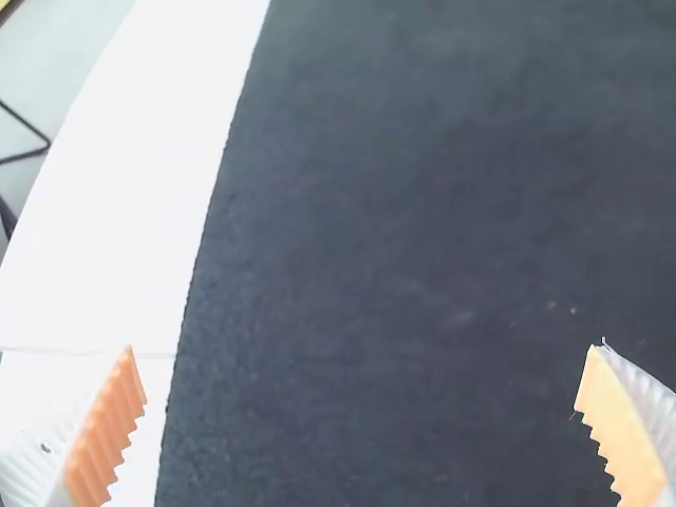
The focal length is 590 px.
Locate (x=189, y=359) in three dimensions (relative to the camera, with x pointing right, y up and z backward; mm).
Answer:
(-135, -74, -428)

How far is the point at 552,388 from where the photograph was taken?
0.386 meters

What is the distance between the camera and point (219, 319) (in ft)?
1.466

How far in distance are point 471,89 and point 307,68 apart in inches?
7.44

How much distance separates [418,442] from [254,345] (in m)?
0.144

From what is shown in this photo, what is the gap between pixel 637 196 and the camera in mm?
475

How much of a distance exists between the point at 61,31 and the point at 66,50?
280 millimetres

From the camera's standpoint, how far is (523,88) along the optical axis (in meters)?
0.575

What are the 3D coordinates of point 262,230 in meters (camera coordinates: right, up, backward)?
(-0.087, 0.029, -0.496)

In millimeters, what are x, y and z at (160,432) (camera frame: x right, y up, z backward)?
(-154, -127, -398)

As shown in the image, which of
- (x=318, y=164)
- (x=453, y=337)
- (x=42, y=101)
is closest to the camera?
(x=453, y=337)

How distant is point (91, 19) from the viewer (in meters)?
2.413

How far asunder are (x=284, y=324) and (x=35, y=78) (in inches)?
97.01

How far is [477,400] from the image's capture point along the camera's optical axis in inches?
15.26

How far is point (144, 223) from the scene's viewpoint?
1.761ft

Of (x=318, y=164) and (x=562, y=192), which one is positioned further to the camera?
(x=318, y=164)

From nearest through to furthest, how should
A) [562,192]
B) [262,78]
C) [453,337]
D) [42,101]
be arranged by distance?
1. [453,337]
2. [562,192]
3. [262,78]
4. [42,101]

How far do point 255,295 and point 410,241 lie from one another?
13.2 cm

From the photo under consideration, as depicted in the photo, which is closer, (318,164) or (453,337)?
(453,337)

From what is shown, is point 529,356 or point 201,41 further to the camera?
point 201,41

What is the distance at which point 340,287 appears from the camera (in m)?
0.453

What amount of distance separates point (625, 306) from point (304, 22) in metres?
0.528

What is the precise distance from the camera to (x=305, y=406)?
398 millimetres
